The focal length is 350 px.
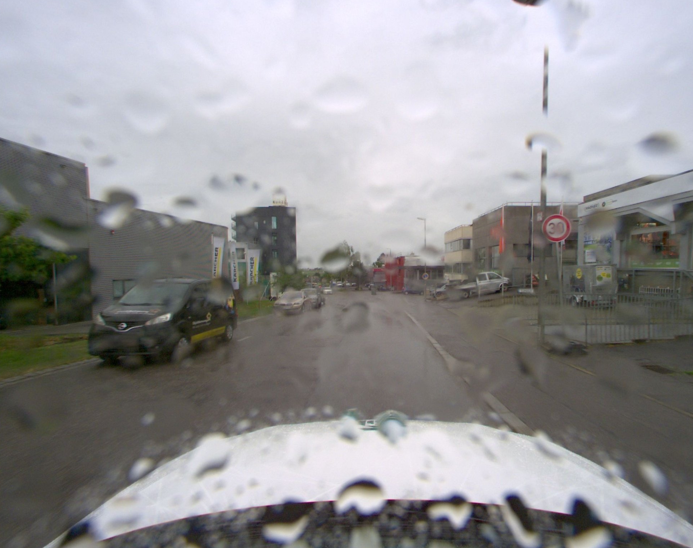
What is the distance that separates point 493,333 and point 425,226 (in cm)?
2356

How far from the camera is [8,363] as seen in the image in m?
7.48

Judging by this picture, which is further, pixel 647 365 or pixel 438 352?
pixel 438 352

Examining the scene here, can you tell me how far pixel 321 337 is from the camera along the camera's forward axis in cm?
1071

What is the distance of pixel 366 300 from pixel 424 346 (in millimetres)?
29945

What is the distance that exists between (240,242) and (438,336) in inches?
2827

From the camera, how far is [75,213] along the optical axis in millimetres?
22229

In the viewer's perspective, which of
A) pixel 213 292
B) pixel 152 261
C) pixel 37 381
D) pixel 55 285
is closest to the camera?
pixel 37 381

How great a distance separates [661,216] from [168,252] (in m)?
32.3

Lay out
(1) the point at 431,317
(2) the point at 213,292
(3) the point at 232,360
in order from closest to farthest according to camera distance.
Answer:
(3) the point at 232,360 < (2) the point at 213,292 < (1) the point at 431,317

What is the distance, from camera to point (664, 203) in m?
15.6

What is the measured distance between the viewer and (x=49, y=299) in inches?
909

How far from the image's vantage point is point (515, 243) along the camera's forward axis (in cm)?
773

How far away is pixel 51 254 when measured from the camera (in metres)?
8.69

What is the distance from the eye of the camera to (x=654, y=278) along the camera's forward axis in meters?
16.1

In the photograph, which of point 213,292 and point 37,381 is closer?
point 37,381

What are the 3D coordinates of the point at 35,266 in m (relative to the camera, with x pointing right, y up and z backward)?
(-7.19, 0.14, -8.64)

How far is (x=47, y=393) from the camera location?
543cm

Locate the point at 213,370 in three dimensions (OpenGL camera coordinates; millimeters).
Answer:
(-2452, -1784, -6595)

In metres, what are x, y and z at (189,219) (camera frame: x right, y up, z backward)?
(-13.75, 4.71, -32.00)

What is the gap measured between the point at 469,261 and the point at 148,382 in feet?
151

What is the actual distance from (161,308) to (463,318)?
1174 cm

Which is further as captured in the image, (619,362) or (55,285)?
(55,285)
